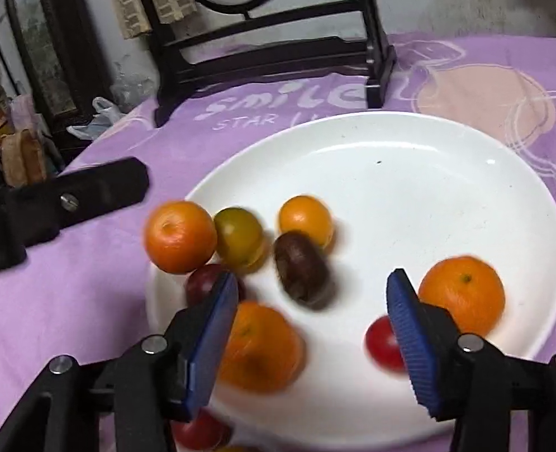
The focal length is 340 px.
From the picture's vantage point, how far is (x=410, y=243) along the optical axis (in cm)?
20.6

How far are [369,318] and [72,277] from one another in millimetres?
271

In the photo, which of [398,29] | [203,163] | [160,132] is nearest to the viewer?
[203,163]

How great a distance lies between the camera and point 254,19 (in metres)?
0.400

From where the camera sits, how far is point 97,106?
1066mm

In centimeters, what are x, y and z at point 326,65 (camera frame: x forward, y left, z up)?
(40.7, -6.0, 20.7)

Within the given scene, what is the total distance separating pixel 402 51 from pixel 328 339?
0.420m

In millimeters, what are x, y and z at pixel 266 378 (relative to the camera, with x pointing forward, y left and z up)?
(144, 6, -69)

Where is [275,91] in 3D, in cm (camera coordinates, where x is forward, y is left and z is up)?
(43.6, 0.6, 17.9)

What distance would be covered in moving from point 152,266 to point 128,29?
3.831 ft

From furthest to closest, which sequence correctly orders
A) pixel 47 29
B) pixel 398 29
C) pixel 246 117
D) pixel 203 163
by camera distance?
pixel 47 29
pixel 398 29
pixel 246 117
pixel 203 163

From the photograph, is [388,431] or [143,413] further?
[388,431]

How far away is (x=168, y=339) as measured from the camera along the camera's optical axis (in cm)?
8.6

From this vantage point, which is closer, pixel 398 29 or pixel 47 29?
pixel 398 29

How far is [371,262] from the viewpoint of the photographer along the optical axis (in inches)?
8.06

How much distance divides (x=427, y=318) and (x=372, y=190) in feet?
0.563

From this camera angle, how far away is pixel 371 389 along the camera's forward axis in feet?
0.486

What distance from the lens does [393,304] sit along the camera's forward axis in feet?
0.369

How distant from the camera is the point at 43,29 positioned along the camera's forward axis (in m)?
1.121

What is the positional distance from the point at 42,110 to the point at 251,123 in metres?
1.802

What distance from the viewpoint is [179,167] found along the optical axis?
367 mm

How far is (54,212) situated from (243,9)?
1.346 ft

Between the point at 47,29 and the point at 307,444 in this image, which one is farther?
the point at 47,29
